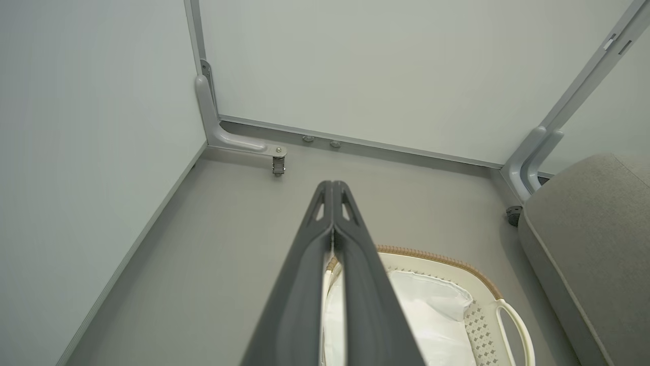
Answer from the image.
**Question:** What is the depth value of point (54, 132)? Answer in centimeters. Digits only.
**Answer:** 25.6

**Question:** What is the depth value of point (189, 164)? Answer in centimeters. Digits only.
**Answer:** 58.4

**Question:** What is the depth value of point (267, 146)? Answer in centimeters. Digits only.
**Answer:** 68.5

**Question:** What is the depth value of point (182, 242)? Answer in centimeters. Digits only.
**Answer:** 53.6

